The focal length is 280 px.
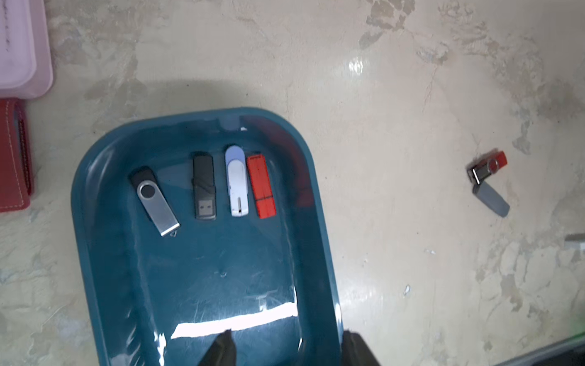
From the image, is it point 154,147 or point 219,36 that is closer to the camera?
point 154,147

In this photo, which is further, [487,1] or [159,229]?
[487,1]

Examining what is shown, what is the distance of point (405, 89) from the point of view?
31.9 centimetres

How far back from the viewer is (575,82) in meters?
0.398

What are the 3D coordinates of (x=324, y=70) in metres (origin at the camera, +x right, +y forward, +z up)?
(0.033, 0.293, 0.110)

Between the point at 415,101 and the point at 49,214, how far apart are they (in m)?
0.369

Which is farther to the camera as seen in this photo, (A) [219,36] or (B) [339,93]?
(B) [339,93]

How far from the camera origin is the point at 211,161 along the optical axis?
0.810 ft

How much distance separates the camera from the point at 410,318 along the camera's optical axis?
0.308 m

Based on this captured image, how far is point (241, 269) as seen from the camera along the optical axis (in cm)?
25.8

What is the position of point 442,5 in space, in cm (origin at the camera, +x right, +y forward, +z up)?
(17.9, 33.8, 19.9)

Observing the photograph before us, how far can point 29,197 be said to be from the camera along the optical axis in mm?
211

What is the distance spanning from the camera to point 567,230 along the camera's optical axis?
0.384m

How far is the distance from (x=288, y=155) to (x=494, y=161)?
0.271m

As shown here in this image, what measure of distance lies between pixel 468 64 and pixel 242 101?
11.15 inches

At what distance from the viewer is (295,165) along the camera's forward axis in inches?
9.10

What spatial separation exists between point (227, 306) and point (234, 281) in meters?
0.022

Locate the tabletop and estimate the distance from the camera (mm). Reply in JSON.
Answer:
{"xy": [380, 119], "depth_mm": 309}
